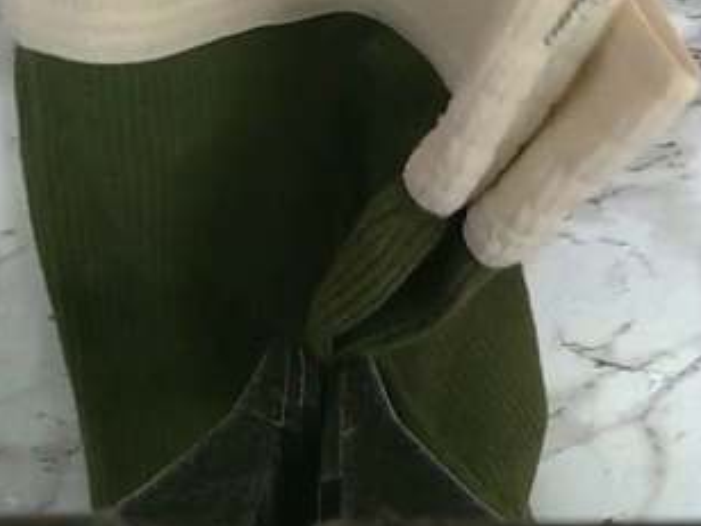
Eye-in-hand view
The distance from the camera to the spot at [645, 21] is 0.104 metres.
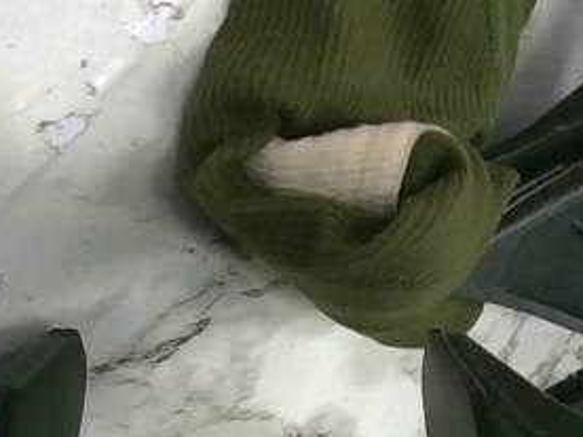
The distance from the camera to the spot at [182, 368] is 0.178 metres.
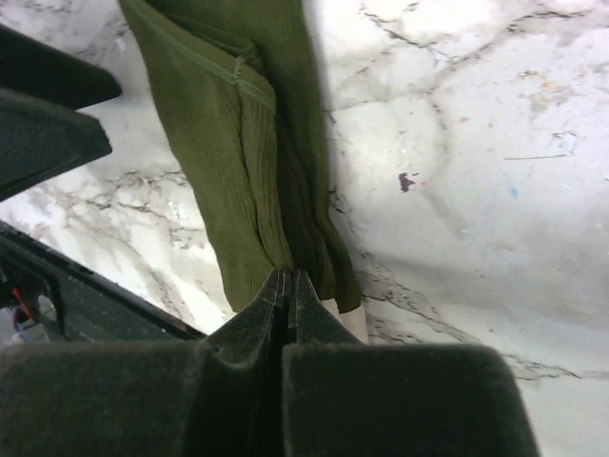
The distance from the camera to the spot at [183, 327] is 0.279 metres.
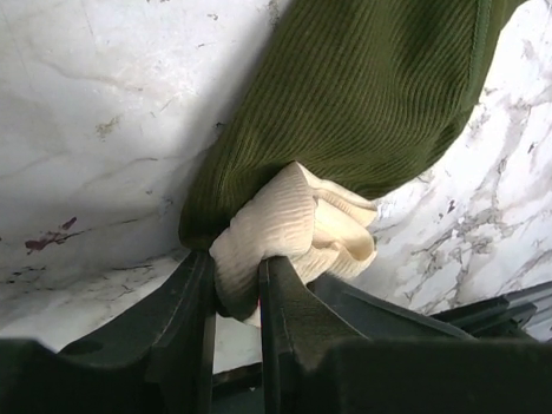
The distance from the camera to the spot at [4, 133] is 0.100 metres.
